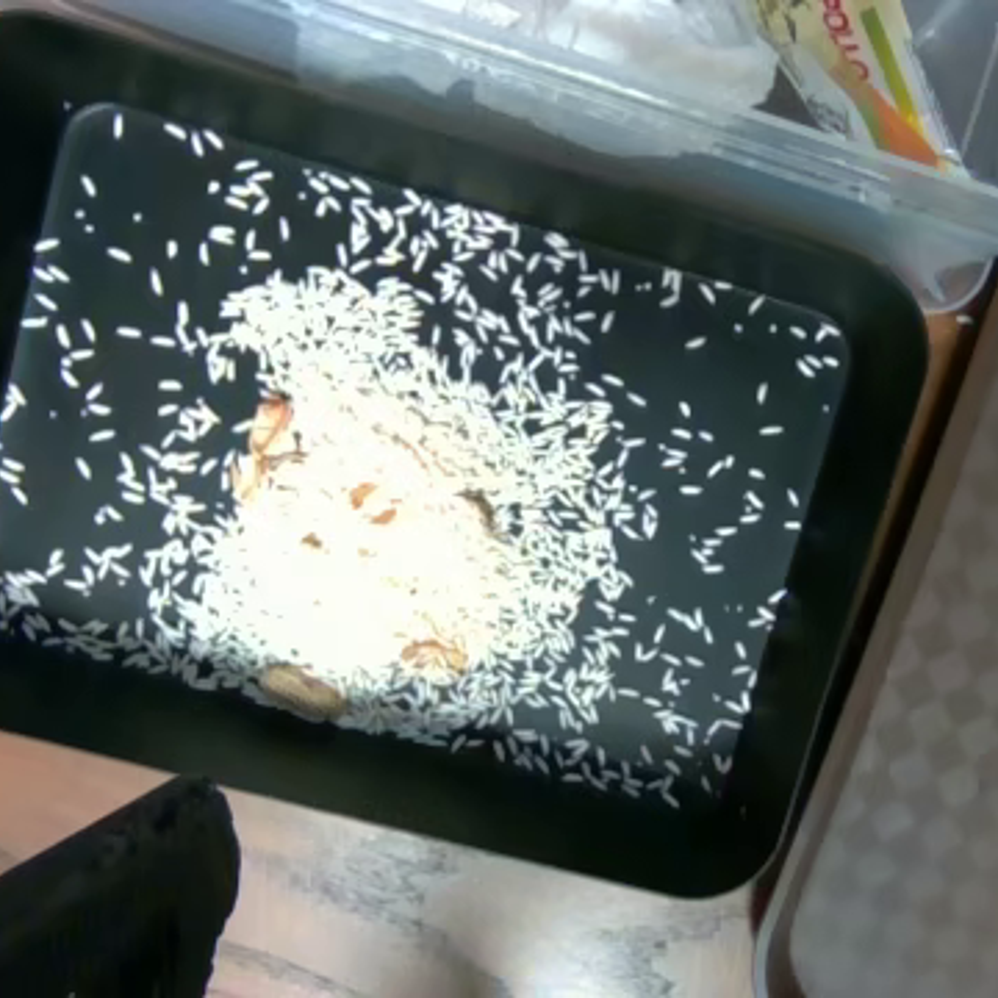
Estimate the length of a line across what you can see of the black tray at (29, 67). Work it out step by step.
Physical size ≈ 19.9 cm
Opposite edges: (289, 797), (456, 113)
Size in the image = √((456 − 289)² + (797 − 113)²) = 704 px
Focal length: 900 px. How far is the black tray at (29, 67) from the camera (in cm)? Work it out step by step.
Depth = focal length × physical size ÷ size in the image = 900 × 19.9 ÷ 704 = 25.4 cm
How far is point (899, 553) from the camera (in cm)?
29.2
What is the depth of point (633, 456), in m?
0.284
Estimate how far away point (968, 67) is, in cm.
27.4
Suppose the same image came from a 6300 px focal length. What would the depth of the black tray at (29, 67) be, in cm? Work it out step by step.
Depth = focal length × physical size ÷ size in the image = 6300 × 19.9 ÷ 704 = 178.1 cm
